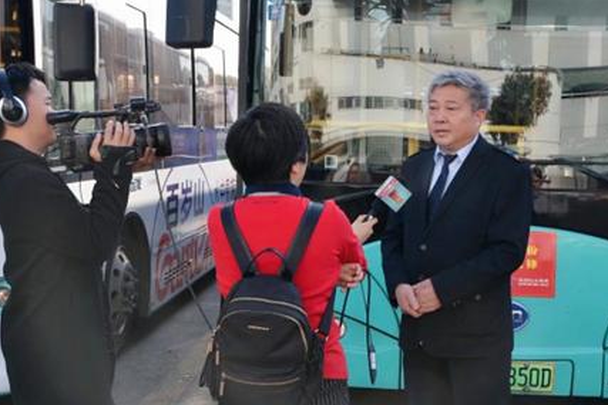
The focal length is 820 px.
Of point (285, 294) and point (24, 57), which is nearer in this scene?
point (285, 294)

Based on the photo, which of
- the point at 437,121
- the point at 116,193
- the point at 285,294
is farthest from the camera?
the point at 437,121

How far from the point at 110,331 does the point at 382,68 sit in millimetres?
2058

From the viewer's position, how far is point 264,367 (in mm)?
2133

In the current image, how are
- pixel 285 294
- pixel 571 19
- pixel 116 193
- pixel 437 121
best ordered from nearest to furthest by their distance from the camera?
pixel 285 294 < pixel 116 193 < pixel 437 121 < pixel 571 19

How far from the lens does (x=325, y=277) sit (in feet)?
7.28

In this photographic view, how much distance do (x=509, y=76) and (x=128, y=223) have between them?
10.7ft

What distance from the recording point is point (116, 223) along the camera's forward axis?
8.16 feet

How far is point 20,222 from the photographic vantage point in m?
2.40

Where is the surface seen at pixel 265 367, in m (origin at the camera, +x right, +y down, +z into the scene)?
(-0.10, 0.42, 2.13)

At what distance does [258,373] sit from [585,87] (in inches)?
100

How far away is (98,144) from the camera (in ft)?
8.50

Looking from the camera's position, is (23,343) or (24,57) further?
(24,57)

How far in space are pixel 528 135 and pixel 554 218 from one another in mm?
423

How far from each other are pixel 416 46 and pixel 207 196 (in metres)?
4.46

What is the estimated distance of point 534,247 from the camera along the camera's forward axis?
3.92 metres

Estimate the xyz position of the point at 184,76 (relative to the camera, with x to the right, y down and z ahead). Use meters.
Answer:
(-1.11, -1.18, 7.62)

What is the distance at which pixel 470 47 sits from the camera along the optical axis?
3997mm

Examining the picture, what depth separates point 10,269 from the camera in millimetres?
2461

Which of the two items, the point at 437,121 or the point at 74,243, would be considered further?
the point at 437,121

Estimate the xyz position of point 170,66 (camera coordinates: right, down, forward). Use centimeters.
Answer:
(-117, -120, 719)

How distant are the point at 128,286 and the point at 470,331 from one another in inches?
140

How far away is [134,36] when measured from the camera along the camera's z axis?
6381mm
